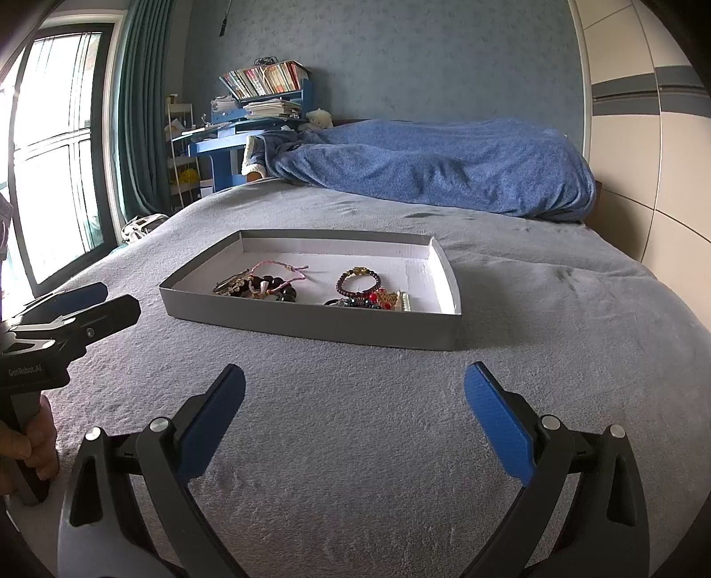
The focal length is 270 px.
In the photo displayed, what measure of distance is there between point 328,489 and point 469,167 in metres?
1.042

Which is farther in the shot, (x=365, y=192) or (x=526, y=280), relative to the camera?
(x=365, y=192)

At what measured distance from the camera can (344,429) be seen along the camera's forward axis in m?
0.154

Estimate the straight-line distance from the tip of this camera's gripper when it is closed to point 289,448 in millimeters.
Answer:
68

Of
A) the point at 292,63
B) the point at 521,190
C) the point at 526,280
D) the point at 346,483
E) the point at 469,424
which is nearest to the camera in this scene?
the point at 346,483

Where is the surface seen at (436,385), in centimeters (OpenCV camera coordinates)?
(6.1, 6.8, 18.4)

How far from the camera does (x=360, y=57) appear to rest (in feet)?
4.314

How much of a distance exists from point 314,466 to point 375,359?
0.101 meters

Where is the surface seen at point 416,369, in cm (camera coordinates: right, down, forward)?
(4.9, 5.9, 20.0)

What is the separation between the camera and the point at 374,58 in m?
1.299

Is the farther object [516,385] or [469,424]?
[516,385]

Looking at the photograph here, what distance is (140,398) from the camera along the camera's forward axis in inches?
6.06

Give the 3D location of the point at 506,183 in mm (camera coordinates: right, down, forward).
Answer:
(526, -369, 771)

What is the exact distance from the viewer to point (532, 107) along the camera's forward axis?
118.3 cm

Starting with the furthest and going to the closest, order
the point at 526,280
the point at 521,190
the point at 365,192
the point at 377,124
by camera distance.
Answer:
the point at 377,124 → the point at 365,192 → the point at 521,190 → the point at 526,280

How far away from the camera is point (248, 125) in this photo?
1.271m

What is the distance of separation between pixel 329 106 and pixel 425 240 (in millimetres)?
1677

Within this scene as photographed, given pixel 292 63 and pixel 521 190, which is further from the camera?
pixel 292 63

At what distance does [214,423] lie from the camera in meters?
0.076

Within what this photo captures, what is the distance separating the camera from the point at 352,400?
0.572 feet

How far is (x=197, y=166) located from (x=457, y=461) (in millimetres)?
2511

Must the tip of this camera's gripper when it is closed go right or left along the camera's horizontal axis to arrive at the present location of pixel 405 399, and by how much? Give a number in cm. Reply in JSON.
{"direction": "right", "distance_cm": 3.6}

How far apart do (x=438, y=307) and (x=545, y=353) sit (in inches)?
4.76

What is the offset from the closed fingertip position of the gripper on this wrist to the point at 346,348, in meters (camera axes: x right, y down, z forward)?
(-0.005, 0.010, 0.092)

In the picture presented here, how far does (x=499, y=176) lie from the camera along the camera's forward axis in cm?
79.1

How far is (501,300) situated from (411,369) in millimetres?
165

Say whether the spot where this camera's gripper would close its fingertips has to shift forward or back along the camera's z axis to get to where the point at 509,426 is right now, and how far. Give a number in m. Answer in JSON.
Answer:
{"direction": "back", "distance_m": 0.061}
